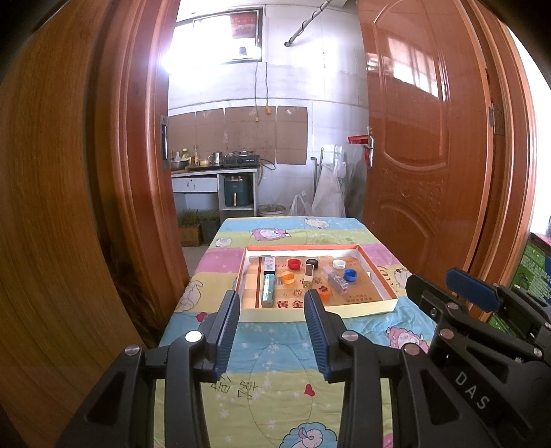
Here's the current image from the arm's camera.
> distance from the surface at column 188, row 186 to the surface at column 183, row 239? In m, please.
My estimate is 0.554 m.
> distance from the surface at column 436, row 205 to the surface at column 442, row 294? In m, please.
My estimate is 0.736 m.
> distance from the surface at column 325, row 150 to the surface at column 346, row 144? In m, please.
My estimate is 0.259 m.
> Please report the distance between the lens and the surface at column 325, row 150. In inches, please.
The depth is 84.8 in.
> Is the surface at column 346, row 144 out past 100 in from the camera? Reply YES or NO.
NO
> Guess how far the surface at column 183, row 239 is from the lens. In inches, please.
Around 79.2 in.
